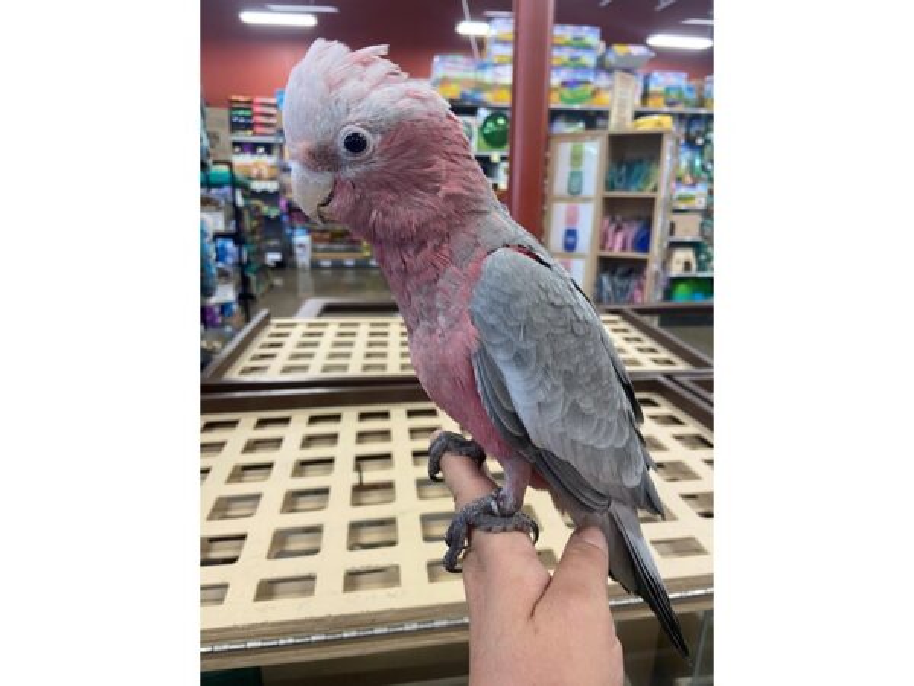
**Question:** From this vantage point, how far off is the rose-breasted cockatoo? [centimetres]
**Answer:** Roughly 27.1 cm

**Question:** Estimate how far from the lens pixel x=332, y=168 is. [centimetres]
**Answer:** Roughly 26.1 cm

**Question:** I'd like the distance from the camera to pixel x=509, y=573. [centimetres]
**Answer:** Roughly 28.4 cm

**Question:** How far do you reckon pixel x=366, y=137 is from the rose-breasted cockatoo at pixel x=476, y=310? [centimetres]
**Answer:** Roughly 8.9 cm

